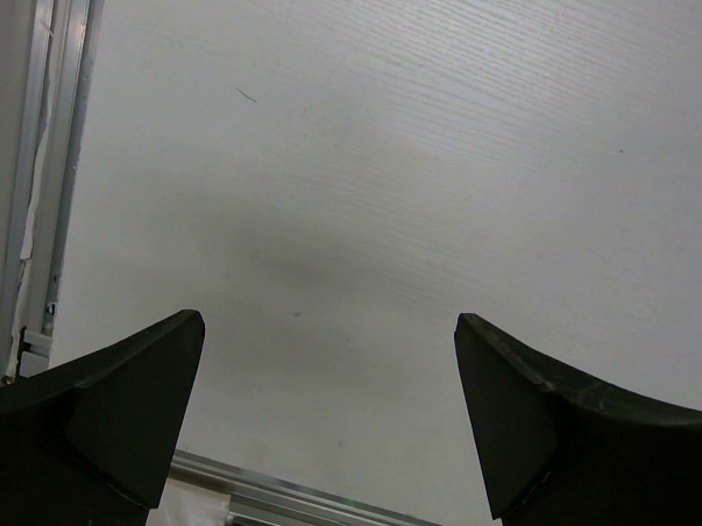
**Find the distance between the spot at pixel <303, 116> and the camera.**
Approx. 10.3 inches.

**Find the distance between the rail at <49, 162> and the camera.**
Approx. 11.0 inches.

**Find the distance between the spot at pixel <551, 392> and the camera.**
Approx. 3.2 inches.

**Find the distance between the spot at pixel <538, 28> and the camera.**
Approx. 9.8 inches.

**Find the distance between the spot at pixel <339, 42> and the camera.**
Approx. 9.9 inches.

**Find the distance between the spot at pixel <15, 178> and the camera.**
Approx. 11.2 inches.

